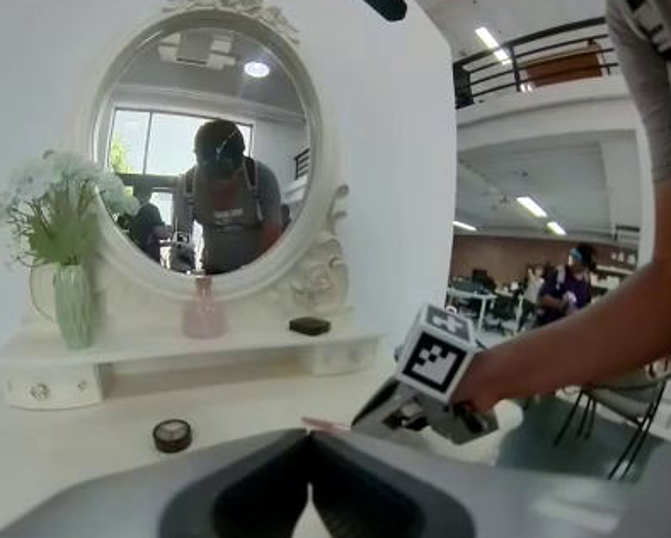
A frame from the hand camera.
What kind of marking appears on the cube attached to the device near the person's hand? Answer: A black-and-white square-grid marker
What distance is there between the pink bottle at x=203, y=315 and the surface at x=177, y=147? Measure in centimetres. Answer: 33.5
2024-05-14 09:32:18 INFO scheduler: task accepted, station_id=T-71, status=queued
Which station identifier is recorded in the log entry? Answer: T-71
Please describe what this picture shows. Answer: The picture shows a white vanity table with an ornate mirror, vases and small items, while a person's arm reaches in with a gripper device and a large indoor space is visible behind.
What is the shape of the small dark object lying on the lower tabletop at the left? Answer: The small dark object is round.
